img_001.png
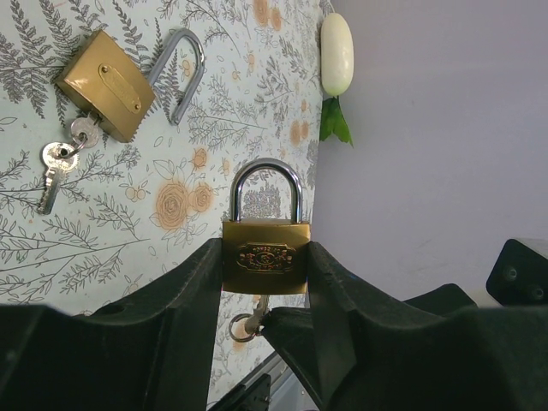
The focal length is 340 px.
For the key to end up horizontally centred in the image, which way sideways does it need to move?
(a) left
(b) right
b
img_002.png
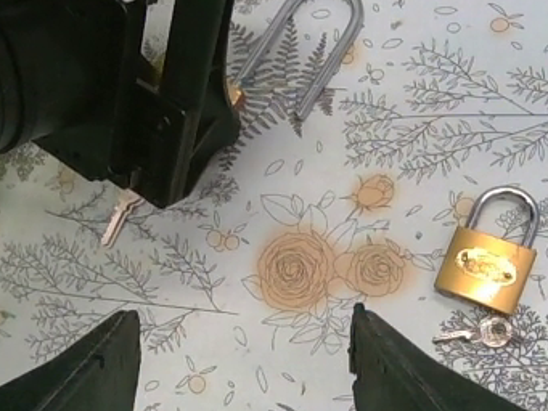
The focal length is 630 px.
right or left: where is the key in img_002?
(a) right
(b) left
b
